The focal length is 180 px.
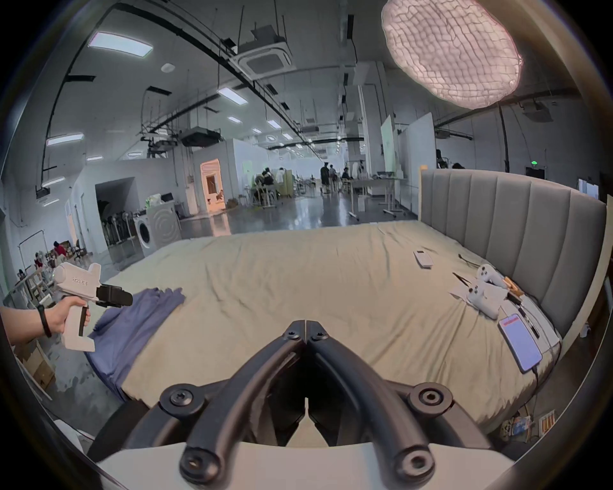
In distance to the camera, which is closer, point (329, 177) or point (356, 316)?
point (356, 316)

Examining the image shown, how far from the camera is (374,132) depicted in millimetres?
5038

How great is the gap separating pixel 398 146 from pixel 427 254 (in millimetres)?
4031

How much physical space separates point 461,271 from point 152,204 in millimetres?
3425

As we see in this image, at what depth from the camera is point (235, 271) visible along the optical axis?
0.683m

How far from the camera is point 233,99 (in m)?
3.592

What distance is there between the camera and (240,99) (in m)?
3.718

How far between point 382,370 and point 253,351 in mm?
258

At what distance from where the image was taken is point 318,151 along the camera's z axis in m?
7.240

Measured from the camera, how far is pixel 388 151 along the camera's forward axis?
3539 mm

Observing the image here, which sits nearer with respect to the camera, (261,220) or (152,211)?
(152,211)

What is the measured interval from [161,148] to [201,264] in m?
8.315

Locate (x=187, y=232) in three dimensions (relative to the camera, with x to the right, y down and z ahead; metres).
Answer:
(-3.215, -0.343, 4.212)

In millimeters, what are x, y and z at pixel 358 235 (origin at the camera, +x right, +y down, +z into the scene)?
(276, -49, 942)

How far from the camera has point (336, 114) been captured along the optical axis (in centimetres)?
675.4

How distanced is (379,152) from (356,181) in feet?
11.033

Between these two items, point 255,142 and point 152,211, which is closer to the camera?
point 152,211

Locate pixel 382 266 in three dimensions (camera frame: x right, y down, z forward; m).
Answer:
(0.269, 0.077, 0.602)

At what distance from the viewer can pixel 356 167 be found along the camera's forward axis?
6.923 meters

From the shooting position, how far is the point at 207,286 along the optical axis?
58.5cm

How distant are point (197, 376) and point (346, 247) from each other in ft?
2.397

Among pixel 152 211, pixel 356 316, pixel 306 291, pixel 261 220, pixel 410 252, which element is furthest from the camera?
pixel 261 220

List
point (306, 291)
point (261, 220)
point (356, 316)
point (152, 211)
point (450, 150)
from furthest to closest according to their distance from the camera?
point (450, 150)
point (261, 220)
point (152, 211)
point (306, 291)
point (356, 316)
